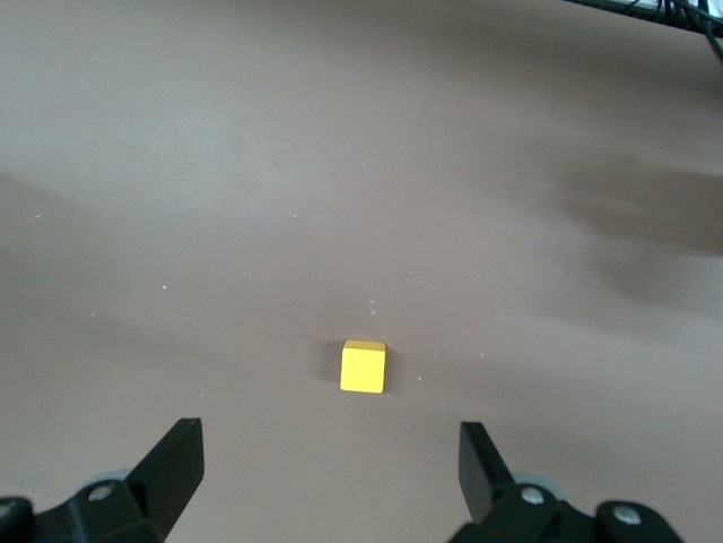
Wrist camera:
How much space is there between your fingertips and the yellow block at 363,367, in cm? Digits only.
34.9

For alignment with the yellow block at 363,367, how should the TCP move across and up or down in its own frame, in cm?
1.3 right, 8.9 down

